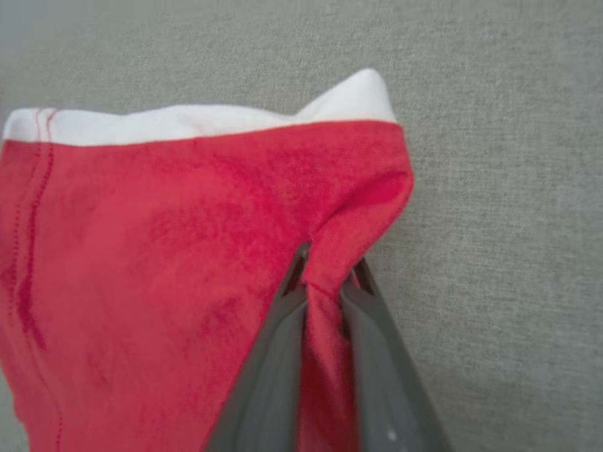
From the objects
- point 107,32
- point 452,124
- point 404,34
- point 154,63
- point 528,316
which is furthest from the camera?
point 107,32

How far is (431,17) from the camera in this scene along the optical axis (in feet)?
0.50

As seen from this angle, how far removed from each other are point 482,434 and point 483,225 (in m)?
0.07

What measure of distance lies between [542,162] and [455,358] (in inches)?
3.20

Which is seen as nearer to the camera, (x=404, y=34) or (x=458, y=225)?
(x=458, y=225)

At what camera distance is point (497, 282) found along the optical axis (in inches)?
4.31

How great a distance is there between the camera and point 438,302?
0.12 m

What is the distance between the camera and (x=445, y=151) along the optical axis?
12.8 cm

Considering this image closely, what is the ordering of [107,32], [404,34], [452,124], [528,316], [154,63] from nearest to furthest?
[528,316], [452,124], [404,34], [154,63], [107,32]

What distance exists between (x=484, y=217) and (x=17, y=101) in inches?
15.05

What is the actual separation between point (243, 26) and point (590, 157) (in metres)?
0.20

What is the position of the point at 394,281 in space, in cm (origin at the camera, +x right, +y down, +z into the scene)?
(3.7, 2.2, 12.2)

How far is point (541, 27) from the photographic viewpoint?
0.426 ft

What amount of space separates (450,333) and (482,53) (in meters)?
0.12

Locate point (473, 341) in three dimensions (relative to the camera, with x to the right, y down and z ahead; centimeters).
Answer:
(6.2, 4.2, 10.8)

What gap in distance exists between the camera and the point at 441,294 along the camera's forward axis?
0.12 m

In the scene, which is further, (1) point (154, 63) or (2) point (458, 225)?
(1) point (154, 63)

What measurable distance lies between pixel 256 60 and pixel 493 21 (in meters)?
0.12

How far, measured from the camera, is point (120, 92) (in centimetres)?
22.3

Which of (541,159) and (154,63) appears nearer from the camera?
(541,159)

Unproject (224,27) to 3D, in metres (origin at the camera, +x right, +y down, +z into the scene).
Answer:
(-0.050, -0.130, 0.204)

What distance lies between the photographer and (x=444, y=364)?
109mm

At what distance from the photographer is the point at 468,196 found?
0.12 meters
